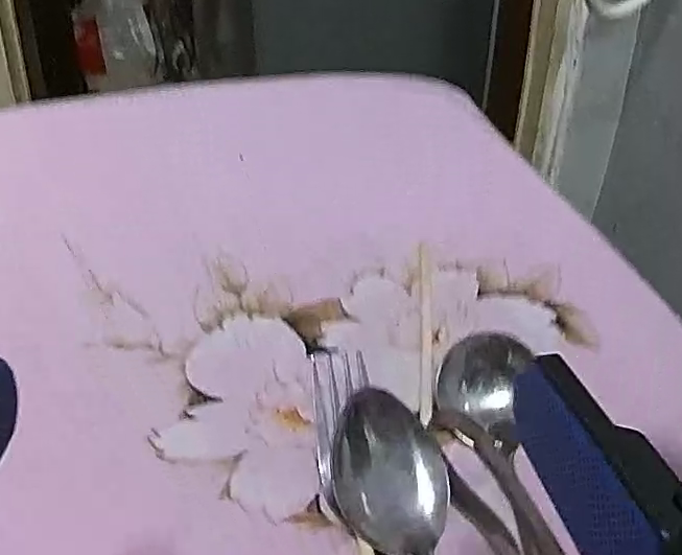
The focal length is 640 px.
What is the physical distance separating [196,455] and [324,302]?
9.7cm

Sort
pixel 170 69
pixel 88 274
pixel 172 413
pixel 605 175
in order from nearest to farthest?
pixel 172 413 → pixel 88 274 → pixel 605 175 → pixel 170 69

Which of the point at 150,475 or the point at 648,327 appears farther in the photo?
the point at 648,327

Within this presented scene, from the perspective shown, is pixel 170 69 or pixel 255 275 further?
pixel 170 69

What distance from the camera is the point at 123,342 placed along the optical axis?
0.268 m

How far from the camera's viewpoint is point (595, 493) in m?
0.086

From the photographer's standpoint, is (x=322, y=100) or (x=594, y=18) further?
(x=594, y=18)

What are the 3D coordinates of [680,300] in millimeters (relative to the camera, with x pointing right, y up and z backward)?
(492, -48, -841)

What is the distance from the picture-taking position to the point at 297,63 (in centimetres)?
108.8

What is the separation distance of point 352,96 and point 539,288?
7.56 inches

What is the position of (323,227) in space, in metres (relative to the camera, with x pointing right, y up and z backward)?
(-0.009, 0.026, -0.332)

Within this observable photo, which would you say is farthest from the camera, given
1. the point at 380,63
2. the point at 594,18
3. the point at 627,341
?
the point at 380,63

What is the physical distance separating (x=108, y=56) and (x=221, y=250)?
131.3 centimetres

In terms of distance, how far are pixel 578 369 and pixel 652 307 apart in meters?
0.062

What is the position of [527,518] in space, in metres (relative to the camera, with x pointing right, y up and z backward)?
(0.064, -0.083, -0.202)

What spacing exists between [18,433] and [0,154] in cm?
18.7

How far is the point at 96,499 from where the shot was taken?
0.685 ft

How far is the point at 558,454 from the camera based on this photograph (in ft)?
0.328

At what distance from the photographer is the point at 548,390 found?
0.340ft

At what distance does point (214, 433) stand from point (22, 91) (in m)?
0.587

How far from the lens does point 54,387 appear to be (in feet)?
0.803

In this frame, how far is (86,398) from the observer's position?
243mm

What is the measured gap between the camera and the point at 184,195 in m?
0.340
